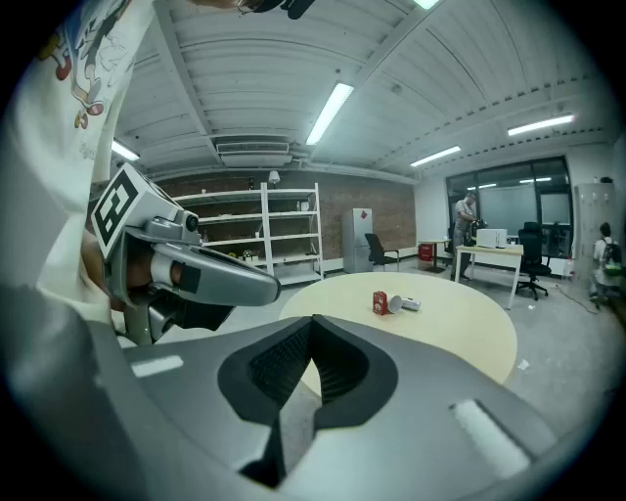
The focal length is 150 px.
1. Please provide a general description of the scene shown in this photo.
The photo shows a fisheye view of an indoor workspace with a round, pale-topped table on which a few small items rest. Behind it are white shelving units against a brown wall, with desks, office chairs and large dark windows to the right. Dark gripper jaws occupy the foreground, and people are visible in the room.
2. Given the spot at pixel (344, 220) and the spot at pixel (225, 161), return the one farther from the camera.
Farther: the spot at pixel (344, 220)
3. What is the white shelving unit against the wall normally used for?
A shelving unit is normally used for storing and displaying items.
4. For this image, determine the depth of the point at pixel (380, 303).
Depth: 51 centimetres.
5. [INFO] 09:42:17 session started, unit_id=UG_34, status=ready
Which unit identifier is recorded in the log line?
The unit identifier recorded in the log line is UG_34.
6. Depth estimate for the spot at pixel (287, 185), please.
Its depth is about 309 centimetres.
